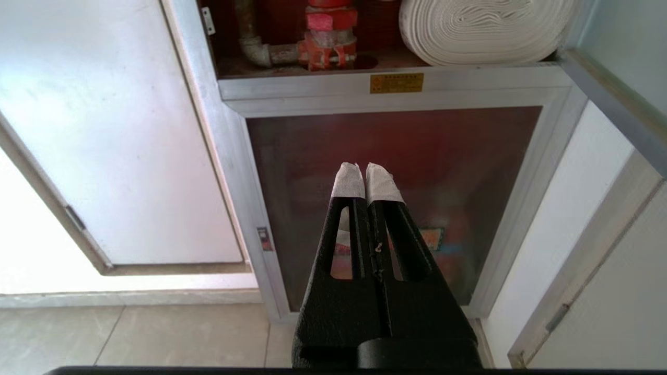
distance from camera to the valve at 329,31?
58.4 cm
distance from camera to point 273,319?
109.6 cm
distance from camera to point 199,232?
116.4 cm
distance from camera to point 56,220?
108.1 cm
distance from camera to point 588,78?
47.3 cm
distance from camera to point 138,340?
125.8 cm
